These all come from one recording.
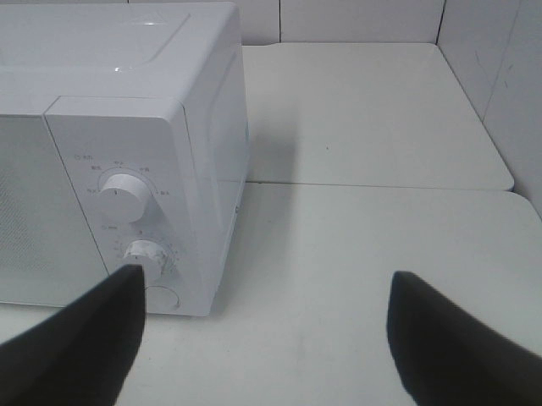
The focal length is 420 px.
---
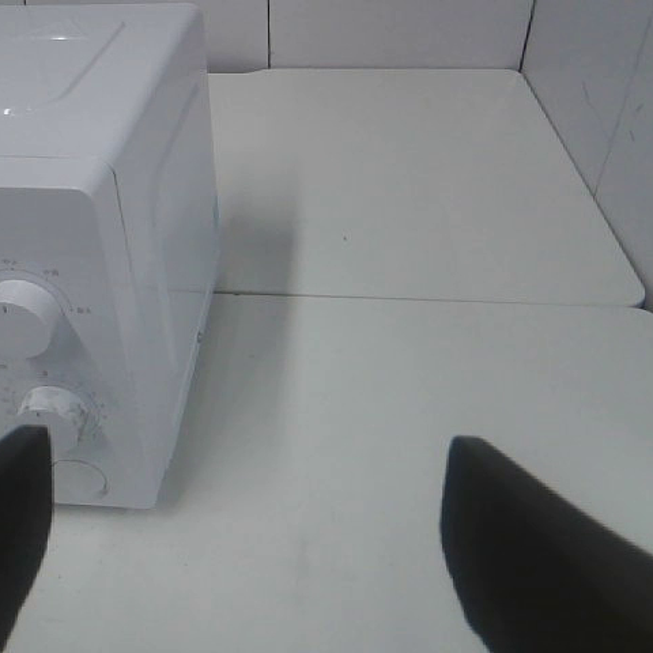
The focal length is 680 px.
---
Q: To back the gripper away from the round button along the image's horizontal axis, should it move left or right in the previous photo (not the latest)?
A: right
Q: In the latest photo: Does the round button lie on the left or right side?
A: left
